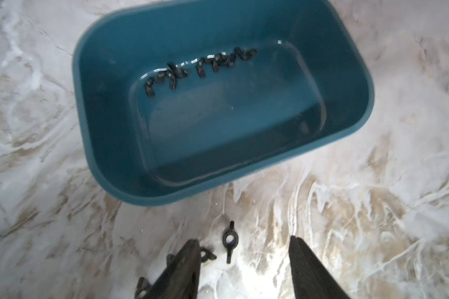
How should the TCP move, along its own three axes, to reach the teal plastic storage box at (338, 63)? Right: 0.095 m, then up: 0.076 m, then forward: 0.137 m
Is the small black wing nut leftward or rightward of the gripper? Left
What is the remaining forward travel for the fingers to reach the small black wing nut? 0.057 m
